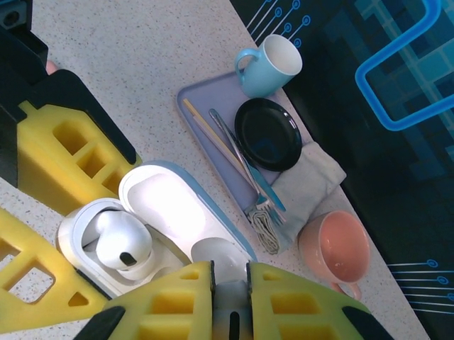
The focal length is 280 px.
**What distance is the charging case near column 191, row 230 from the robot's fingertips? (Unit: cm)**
2.1

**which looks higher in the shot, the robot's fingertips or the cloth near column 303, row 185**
the cloth near column 303, row 185

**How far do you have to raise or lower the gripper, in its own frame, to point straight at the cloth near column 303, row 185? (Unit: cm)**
down: 17.8

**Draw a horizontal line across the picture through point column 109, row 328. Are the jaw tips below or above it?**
above

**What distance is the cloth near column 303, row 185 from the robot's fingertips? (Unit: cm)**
44.5

